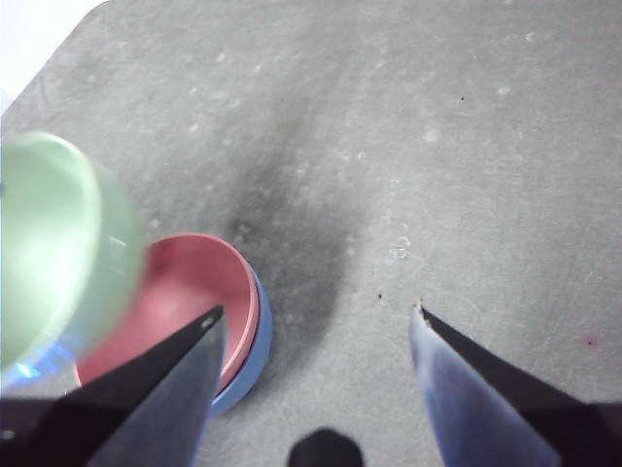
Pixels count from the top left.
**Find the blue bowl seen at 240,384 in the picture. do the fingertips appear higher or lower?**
higher

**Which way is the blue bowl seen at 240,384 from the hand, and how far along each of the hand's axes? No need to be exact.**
left by 6 centimeters / down by 15 centimeters / forward by 14 centimeters

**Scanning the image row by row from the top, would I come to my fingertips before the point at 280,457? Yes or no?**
yes

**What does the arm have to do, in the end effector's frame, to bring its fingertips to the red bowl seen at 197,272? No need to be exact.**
left by 11 centimeters / down by 10 centimeters / forward by 24 centimeters

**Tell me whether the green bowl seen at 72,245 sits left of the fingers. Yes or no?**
yes

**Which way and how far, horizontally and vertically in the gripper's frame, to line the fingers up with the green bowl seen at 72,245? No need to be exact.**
left by 18 centimeters / down by 5 centimeters

